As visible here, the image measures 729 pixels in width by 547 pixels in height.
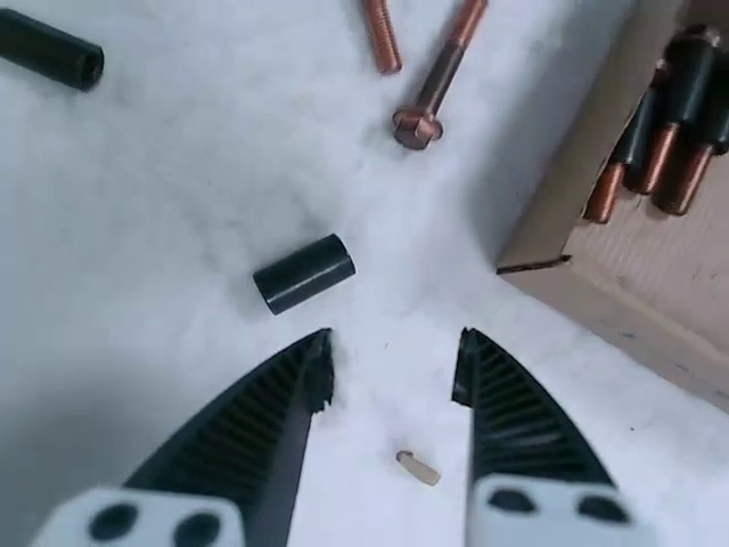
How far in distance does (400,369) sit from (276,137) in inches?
4.03

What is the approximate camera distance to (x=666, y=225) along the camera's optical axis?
21.8 centimetres

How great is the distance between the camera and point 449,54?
20.3 centimetres

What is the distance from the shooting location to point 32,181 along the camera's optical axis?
0.188 metres

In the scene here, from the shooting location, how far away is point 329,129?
0.667 ft

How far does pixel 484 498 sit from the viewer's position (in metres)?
0.075

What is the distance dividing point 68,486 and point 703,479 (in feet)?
0.800

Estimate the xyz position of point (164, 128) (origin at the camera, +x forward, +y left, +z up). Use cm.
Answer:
(19.5, 8.0, 5.5)

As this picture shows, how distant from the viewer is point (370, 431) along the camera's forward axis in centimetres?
19.5

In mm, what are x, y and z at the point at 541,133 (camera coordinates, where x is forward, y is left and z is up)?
(215, -69, 58)

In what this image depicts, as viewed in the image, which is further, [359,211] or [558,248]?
[359,211]

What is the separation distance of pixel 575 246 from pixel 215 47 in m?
0.164

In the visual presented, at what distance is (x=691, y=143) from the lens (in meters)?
0.212

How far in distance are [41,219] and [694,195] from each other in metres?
0.253

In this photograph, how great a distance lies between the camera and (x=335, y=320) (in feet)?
0.647

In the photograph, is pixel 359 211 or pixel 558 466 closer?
pixel 558 466

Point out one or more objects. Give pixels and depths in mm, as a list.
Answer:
- black sleeve (304, 275): 183 mm

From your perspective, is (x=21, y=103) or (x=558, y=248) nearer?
(x=558, y=248)
